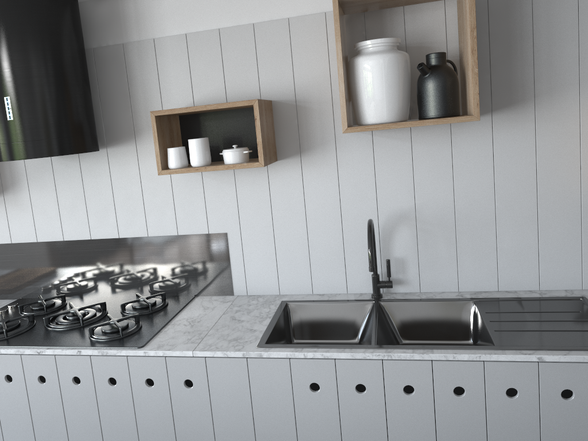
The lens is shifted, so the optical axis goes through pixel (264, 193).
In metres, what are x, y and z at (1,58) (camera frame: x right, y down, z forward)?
(-1.02, -0.52, 1.97)

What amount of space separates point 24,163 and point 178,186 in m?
0.82

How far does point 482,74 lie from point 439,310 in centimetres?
94

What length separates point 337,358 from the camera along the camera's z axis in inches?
65.9

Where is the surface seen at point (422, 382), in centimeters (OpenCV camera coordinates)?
(50, 60, 162)

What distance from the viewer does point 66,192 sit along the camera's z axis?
2.47 metres

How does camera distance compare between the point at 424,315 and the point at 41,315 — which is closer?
the point at 424,315

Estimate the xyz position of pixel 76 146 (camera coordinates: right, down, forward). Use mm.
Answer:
(-776, -192, 2091)

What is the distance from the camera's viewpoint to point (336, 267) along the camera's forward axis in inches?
87.1

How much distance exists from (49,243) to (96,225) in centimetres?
29

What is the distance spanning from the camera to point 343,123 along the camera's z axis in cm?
183

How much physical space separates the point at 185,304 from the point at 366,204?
91 centimetres

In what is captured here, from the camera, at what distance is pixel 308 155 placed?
85.3 inches

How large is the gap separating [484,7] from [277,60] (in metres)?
0.82

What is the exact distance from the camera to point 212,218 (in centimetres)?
231

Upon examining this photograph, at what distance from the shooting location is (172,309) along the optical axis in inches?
87.9

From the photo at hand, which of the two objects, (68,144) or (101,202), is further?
(101,202)

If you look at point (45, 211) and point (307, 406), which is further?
point (45, 211)

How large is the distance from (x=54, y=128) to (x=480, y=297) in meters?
1.83

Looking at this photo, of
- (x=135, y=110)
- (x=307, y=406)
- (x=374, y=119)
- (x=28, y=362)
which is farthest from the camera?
(x=135, y=110)

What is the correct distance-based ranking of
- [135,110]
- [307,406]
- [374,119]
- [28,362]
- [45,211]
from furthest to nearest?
[45,211] > [135,110] > [28,362] > [374,119] > [307,406]

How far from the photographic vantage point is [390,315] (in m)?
2.06

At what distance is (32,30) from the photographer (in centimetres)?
197
